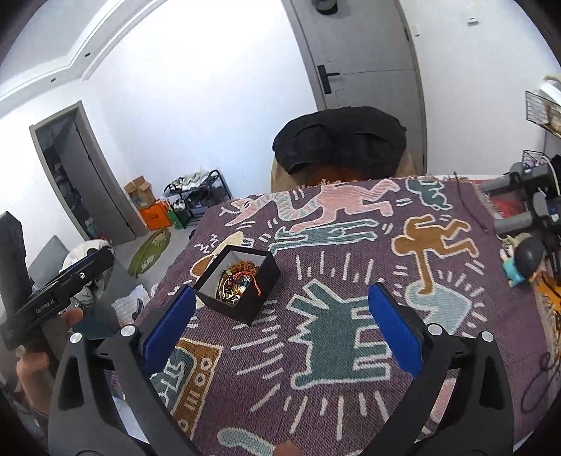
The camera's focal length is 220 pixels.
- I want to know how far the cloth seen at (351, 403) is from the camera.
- From the lens, the cloth seen at (351, 403) is about 0.185 metres away.
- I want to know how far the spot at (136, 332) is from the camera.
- From the lens, the spot at (136, 332) is about 0.064 metres away.
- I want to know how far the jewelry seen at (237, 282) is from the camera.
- From the lens, the jewelry seen at (237, 282) is about 0.367 metres away.
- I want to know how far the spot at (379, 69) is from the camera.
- From the lens, the spot at (379, 69) is about 1.204 metres away.
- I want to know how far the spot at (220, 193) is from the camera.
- From the lens, the spot at (220, 193) is about 2.052 metres away.
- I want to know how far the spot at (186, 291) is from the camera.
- From the lens, the spot at (186, 291) is about 0.102 metres away.
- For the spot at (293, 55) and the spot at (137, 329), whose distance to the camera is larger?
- As for the spot at (293, 55) and the spot at (137, 329), the farther away is the spot at (293, 55).
